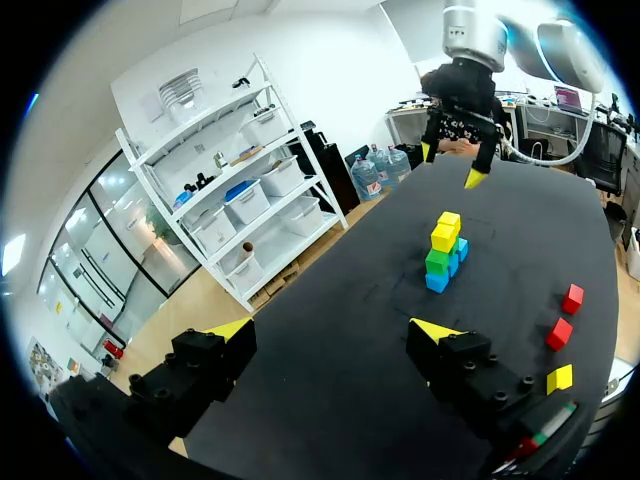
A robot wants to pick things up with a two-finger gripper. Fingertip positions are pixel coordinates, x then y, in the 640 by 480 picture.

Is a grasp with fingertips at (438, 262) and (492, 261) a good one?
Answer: No

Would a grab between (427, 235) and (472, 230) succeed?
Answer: Yes

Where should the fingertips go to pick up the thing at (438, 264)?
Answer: [[421, 246], [468, 235]]

